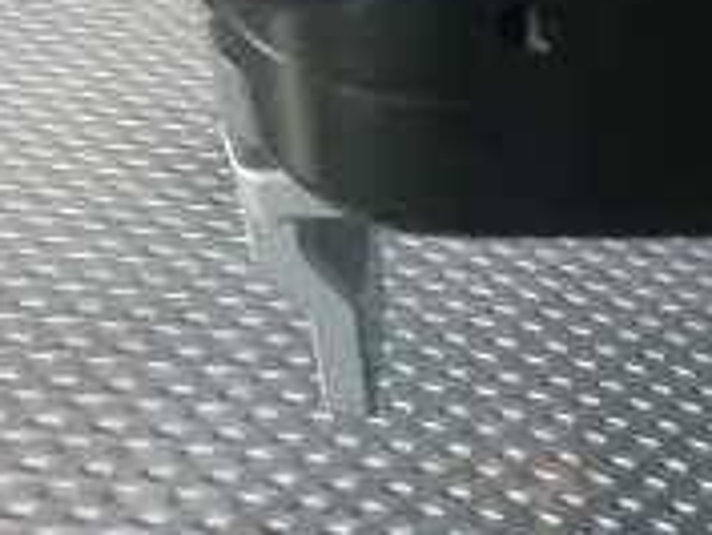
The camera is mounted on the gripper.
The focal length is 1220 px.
Any idea how far the spot at pixel (22, 468) is from the spot at pixel (146, 191)?
A. 58 centimetres
B. 38 centimetres
C. 25 centimetres
D. 16 centimetres
-> D.
The spot at pixel (573, 456): less than 22 centimetres from camera?
A. No
B. Yes
-> A.
Could you work out the distance between the spot at pixel (573, 456) and the spot at pixel (681, 448)?
A. 9 centimetres
B. 4 centimetres
-> B.
Give an estimate of the distance between the spot at pixel (524, 255) and the spot at pixel (154, 496).
A. 20 centimetres
B. 58 centimetres
C. 34 centimetres
-> A.
From the camera, how far is the spot at pixel (154, 496)?
A. 19 centimetres
B. 41 centimetres
C. 87 centimetres
-> B.
How far off is the spot at pixel (681, 448) from whoever took this picture?
A. 85 centimetres
B. 44 centimetres
-> B.
